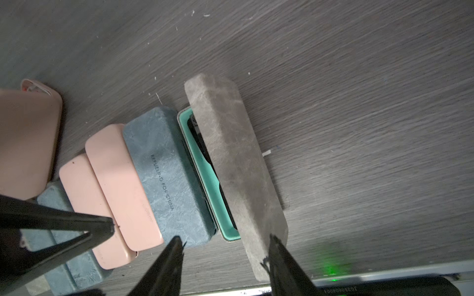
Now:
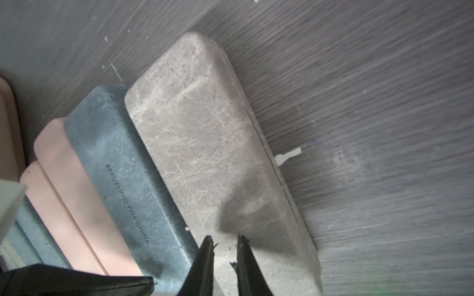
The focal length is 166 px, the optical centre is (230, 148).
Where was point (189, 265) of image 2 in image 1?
[201, 221]
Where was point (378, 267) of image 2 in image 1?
[312, 221]
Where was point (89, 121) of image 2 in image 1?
[145, 127]
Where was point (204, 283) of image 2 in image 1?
on the gripper
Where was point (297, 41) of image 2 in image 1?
[268, 95]
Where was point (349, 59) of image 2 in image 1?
[292, 107]
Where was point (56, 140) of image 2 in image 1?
[111, 138]
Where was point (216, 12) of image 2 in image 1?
[228, 75]
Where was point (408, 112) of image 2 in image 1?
[318, 133]
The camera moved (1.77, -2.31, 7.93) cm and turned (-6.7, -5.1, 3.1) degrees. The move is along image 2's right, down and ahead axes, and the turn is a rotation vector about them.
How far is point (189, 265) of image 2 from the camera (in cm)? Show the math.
In image 1: (201, 221)
Lens distortion: small, but non-square pixels can throw off triangulation
Depth by eye ≈ 12.2 cm
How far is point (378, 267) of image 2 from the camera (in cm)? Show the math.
In image 1: (312, 221)
Lens distortion: small, but non-square pixels can throw off triangulation
Depth by eye ≈ 10.8 cm
